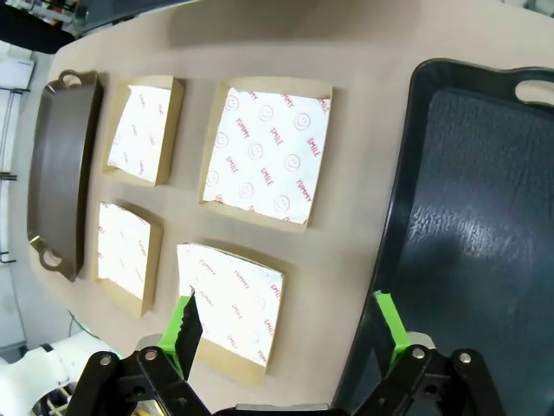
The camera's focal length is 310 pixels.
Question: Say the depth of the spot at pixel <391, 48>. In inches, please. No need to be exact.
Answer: About 11 in

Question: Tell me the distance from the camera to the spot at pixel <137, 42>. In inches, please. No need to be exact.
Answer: About 17 in

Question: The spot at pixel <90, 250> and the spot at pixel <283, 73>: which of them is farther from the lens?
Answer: The spot at pixel <90, 250>

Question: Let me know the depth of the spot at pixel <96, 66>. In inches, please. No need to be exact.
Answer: About 19 in

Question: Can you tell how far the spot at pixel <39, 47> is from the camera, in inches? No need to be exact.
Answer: About 66 in

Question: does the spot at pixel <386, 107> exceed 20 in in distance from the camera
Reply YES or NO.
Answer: NO

